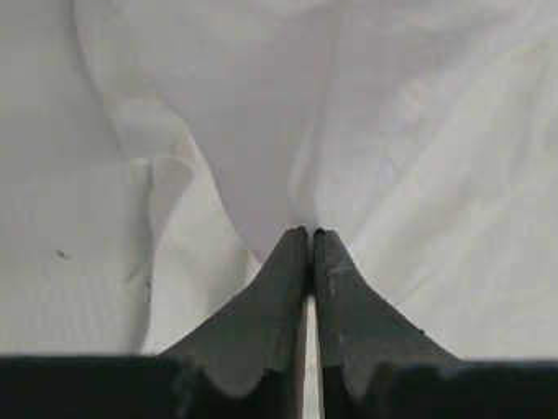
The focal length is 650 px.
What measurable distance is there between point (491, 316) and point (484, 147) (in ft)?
0.316

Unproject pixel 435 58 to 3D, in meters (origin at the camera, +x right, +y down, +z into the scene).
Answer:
(0.077, -0.074, 0.309)

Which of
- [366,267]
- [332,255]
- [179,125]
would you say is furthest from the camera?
[366,267]

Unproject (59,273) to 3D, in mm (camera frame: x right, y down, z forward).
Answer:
(-102, 30, 311)

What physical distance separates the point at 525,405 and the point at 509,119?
32.3 cm

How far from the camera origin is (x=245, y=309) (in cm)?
9.7

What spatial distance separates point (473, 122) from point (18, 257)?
23.0cm

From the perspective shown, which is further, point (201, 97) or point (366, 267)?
point (366, 267)

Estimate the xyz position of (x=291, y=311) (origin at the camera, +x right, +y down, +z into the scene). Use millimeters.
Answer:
(2, 15, 97)

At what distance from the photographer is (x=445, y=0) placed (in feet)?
1.006

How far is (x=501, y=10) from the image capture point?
0.309 m

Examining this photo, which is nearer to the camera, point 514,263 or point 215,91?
point 215,91

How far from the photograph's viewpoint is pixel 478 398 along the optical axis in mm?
33

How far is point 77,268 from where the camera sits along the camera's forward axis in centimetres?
31.1

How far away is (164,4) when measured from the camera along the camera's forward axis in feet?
0.929

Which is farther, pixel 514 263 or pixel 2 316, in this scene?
pixel 514 263

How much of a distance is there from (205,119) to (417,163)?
0.108 meters

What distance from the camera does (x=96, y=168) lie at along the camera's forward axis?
0.993 ft

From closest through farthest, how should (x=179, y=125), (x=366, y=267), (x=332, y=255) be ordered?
(x=332, y=255) → (x=179, y=125) → (x=366, y=267)

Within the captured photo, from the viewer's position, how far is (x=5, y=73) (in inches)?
11.30

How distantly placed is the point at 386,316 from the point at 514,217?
27.6 cm

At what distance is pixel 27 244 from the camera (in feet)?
0.999

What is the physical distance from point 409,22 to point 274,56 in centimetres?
7.0
